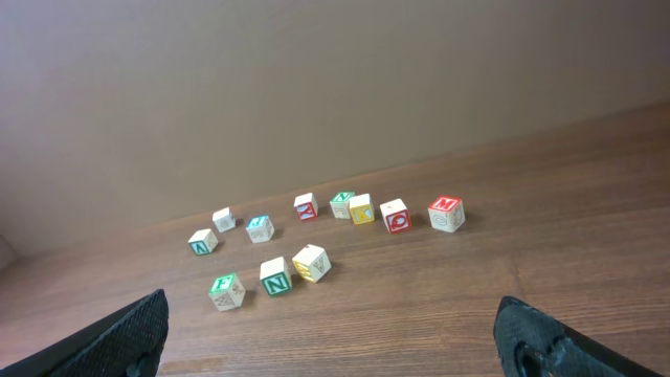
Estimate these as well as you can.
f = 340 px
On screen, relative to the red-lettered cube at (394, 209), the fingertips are lower.
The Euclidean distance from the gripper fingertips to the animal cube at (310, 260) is 31.1 cm.
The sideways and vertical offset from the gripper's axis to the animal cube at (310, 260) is 2.7 cm to the left and 17.3 cm down.
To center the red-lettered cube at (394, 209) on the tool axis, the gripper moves 7.8 cm to the right and 13.7 cm down.
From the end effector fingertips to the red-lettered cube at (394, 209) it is 35.2 cm.
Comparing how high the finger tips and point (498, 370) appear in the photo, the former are higher.
